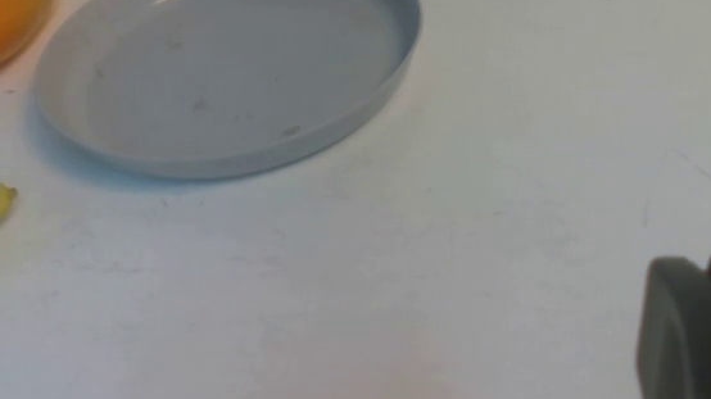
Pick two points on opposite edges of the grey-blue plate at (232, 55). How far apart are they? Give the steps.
True span ~ 18.4 cm
Edge pixels: (36, 110), (420, 14)
Span in the image = sqrt((420 - 36)**2 + (110 - 14)**2) = 396 px
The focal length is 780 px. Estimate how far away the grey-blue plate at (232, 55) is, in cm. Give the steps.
Distance from the camera = focal length * true span / span in the image = 780 * 18.4 / 396 = 36.2 cm
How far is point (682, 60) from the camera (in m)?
0.36
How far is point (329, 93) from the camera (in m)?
0.37
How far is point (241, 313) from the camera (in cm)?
27.9
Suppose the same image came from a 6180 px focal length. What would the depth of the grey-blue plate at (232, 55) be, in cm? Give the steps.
Distance from the camera = focal length * true span / span in the image = 6180 * 18.4 / 396 = 287.2 cm
